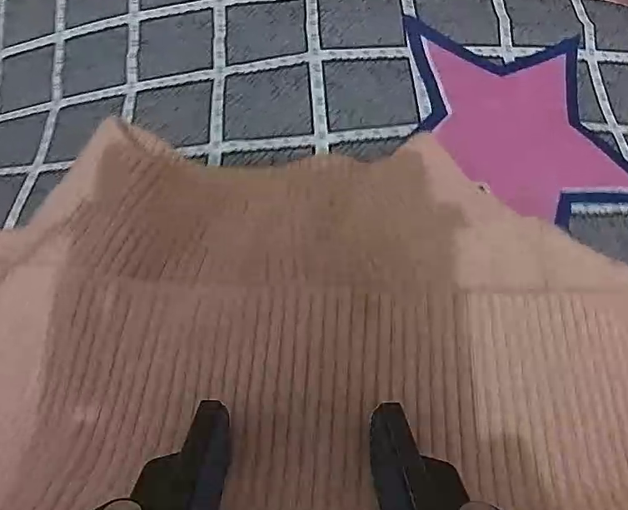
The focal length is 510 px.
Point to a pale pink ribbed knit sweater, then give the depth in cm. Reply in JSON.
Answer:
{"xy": [290, 337], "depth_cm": 13.2}

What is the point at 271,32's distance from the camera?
21.3cm

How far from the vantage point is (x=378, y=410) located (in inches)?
4.44

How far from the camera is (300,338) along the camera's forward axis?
13.2cm

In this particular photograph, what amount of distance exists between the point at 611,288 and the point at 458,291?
5.3 centimetres

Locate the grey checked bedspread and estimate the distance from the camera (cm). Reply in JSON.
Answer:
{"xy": [205, 56], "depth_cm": 21.7}

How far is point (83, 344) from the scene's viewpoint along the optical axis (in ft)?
0.423

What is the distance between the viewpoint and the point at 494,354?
5.01 inches

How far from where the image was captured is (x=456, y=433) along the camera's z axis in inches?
4.49

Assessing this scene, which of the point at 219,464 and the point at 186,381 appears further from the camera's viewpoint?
the point at 186,381

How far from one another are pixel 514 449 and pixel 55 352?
123 mm

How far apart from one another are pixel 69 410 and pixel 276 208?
9.0 centimetres

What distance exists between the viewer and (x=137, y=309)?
0.137 metres

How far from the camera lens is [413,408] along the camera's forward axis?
119mm

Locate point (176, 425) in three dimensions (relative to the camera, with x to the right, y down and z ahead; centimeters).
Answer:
(-3.3, 4.1, 11.6)

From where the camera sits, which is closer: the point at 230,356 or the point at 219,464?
the point at 219,464

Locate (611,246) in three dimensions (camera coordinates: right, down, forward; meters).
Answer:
(0.110, -0.005, 0.168)

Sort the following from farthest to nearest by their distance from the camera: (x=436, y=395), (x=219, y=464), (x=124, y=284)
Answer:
(x=124, y=284), (x=436, y=395), (x=219, y=464)

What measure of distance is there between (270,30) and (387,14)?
2.06 inches
